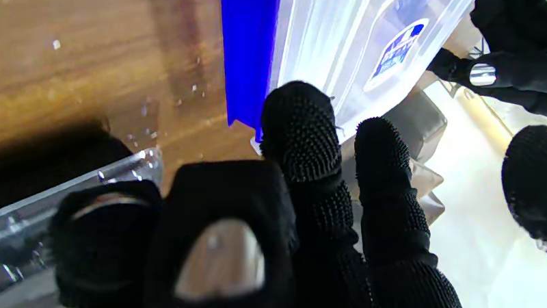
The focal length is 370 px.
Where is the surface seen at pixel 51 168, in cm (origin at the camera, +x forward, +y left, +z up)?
(20.6, 11.6, -0.7)

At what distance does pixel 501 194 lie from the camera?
0.753 m

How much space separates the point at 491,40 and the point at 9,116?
0.304 m

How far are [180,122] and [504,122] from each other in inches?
34.72

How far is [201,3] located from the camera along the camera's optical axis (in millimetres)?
187

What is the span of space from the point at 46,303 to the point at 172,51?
0.152 metres

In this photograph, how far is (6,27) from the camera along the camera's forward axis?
139mm

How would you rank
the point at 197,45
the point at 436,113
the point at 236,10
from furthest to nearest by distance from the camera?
the point at 436,113 → the point at 197,45 → the point at 236,10

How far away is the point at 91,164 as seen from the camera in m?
0.210

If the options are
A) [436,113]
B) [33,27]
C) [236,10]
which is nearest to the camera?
[33,27]

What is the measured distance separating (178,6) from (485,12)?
0.223 m

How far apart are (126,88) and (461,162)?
74.3 centimetres

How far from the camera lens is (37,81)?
6.57 inches

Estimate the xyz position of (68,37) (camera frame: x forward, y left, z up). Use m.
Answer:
(0.158, 0.084, 0.048)

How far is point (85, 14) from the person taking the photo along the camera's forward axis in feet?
0.504

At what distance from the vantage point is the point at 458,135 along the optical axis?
0.807 meters

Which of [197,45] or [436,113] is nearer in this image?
[197,45]

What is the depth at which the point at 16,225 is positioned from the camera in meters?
0.179

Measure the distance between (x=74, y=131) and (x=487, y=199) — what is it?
767mm

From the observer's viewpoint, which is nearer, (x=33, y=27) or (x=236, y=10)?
(x=33, y=27)

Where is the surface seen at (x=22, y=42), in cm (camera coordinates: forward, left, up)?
(14.7, 9.5, 4.3)

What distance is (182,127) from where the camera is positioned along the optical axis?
274mm

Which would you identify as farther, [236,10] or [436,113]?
[436,113]
